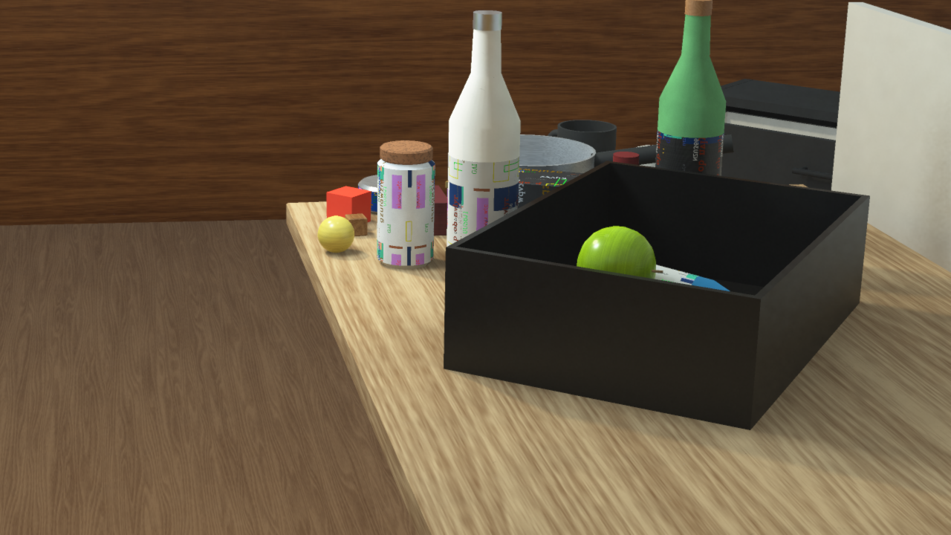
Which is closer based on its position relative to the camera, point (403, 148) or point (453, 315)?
point (453, 315)

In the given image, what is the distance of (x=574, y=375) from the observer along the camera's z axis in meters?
1.453

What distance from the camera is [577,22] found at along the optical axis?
4.751 metres

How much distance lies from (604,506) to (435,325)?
17.20 inches

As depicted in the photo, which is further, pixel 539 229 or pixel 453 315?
pixel 539 229

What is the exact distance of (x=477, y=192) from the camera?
1683 millimetres

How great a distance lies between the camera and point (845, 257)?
1632mm

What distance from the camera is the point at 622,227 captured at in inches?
57.72

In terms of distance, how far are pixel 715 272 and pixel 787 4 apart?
10.576 feet

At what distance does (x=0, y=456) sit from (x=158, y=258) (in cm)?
132.7

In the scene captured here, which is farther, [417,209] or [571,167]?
[571,167]

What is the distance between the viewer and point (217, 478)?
9.987 ft

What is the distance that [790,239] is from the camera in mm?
1741

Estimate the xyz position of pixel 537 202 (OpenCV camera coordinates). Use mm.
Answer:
(64, -67, 1640)

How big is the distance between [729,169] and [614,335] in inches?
63.62

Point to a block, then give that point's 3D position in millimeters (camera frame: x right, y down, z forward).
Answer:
[348, 202], at (-155, -80, 1961)

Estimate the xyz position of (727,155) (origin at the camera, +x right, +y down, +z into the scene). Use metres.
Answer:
(0.469, -0.208, 2.979)

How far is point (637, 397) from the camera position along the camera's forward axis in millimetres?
1430

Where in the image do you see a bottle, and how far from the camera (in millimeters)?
(483, 139), 1666 millimeters
